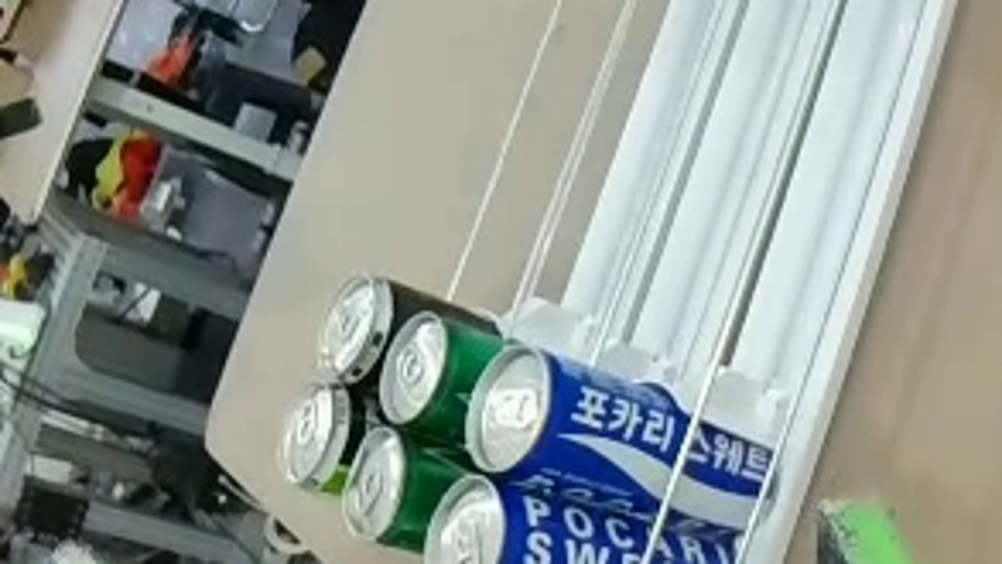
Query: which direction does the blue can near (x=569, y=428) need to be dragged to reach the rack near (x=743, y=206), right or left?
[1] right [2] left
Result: 1
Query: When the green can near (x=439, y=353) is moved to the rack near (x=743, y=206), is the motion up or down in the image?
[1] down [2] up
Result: 2
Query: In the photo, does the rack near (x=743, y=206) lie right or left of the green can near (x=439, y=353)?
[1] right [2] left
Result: 1
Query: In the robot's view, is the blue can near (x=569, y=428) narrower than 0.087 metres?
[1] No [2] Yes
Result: 2
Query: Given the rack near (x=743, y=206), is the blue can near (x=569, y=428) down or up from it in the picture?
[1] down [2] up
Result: 1
